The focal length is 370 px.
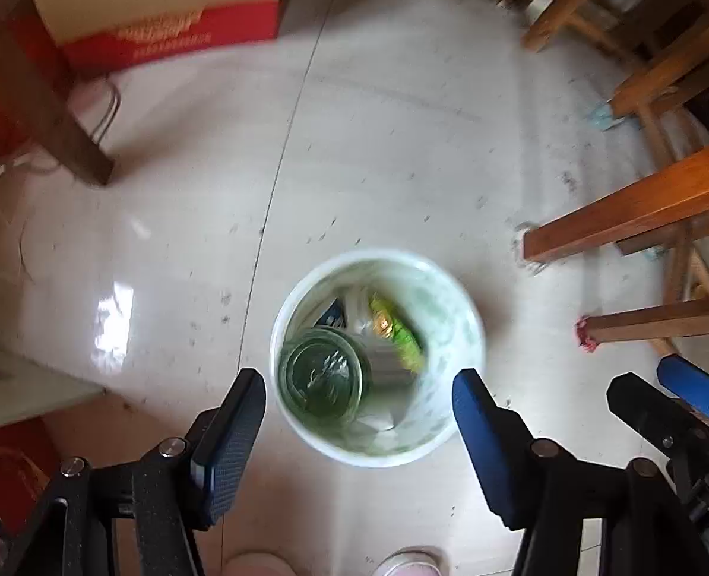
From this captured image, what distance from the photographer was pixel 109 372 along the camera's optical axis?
401 mm

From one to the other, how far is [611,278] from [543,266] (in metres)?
0.19

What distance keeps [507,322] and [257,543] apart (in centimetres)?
48.6

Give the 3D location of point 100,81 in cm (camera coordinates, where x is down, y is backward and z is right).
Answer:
(-36.6, -45.4, -45.4)

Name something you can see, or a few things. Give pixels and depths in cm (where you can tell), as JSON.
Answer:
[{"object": "yellow-green wrapper", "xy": [395, 332], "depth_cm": 41.2}, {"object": "clear bottle", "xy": [326, 377]}, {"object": "white trash bin", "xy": [451, 317], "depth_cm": 33.9}]

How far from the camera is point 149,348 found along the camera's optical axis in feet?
1.37

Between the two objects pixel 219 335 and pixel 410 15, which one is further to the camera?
pixel 410 15

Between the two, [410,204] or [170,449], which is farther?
[410,204]

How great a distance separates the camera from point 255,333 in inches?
17.59

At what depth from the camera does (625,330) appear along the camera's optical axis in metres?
0.44

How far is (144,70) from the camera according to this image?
0.47m

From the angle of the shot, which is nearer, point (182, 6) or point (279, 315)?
point (279, 315)

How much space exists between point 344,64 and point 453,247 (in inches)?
14.15

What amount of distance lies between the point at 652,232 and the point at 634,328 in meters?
0.21

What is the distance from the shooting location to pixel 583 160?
1.990ft

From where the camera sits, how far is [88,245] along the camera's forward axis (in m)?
0.42

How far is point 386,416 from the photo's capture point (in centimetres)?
37.1

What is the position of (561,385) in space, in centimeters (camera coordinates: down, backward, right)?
(16.3, -52.0, 34.2)
